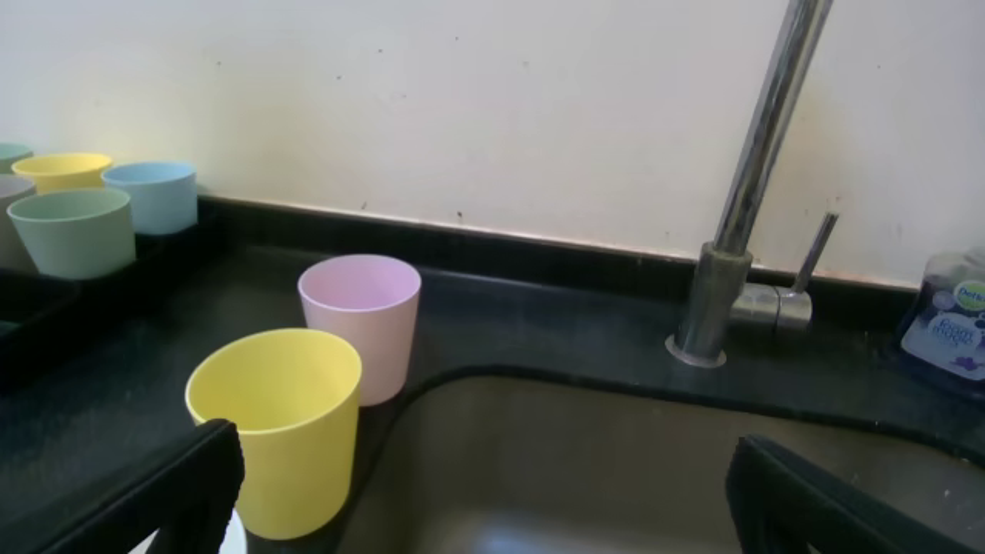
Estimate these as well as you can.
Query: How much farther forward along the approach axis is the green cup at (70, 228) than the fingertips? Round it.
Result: 26 centimeters
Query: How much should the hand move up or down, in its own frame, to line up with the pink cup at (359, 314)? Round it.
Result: Down: 8 centimeters
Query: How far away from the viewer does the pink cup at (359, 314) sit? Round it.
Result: 29 centimeters
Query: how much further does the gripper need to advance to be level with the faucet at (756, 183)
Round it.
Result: 26 centimeters
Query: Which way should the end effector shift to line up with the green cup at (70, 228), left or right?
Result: Left
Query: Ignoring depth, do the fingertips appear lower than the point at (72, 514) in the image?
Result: No
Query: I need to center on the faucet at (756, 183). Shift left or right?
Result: Right
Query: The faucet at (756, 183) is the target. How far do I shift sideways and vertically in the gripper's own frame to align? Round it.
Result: Right: 18 centimeters and down: 3 centimeters
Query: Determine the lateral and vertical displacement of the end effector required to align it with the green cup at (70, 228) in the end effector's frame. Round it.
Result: Left: 31 centimeters and down: 6 centimeters
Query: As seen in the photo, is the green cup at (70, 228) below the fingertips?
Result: No
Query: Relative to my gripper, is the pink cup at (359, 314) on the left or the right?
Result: Left
